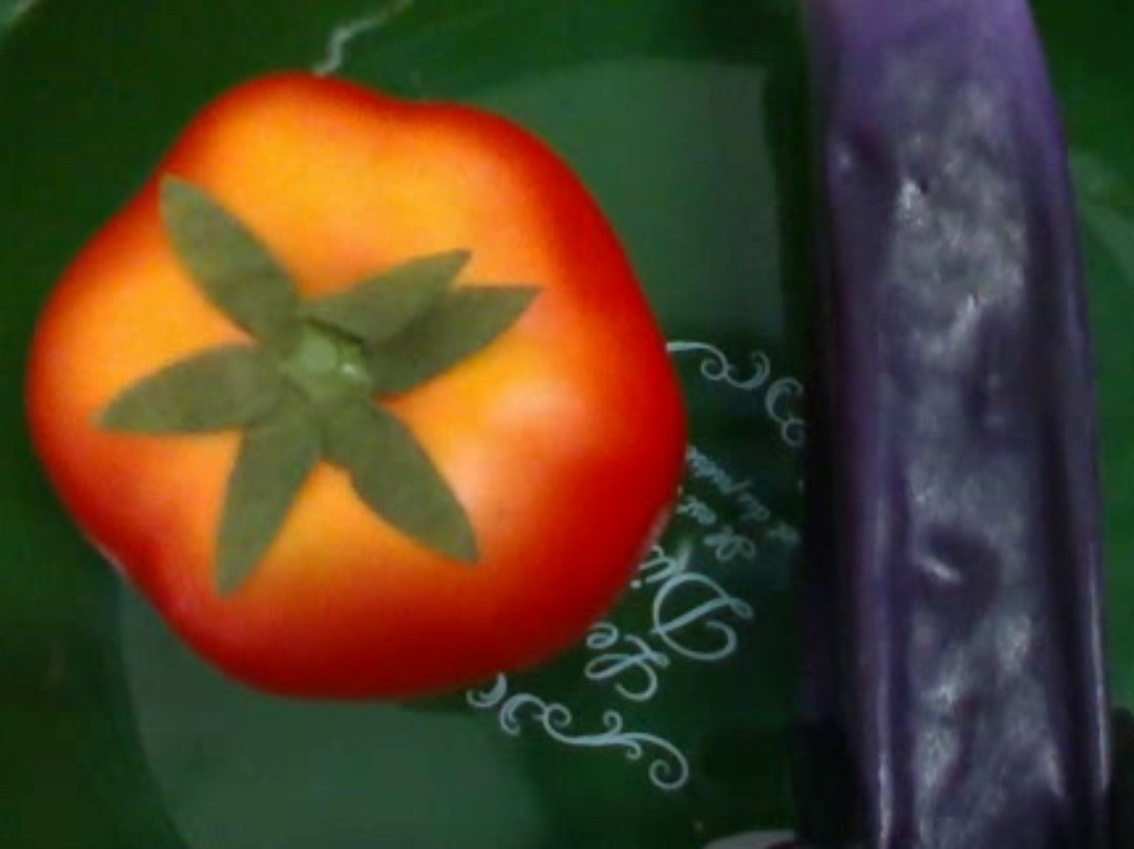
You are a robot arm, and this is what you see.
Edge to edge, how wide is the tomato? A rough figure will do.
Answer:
From the image, the width of the tomato is estimated at 68 millimeters.
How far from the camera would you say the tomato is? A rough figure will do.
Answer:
The camera is separated from the tomato by 169 millimeters.
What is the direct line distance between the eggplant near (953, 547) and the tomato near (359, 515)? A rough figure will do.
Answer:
Measured point to point, the eggplant near (953, 547) and the tomato near (359, 515) are 64 millimeters apart.
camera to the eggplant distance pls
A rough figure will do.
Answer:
Along the camera's viewing axis, the eggplant is 175 millimeters out.
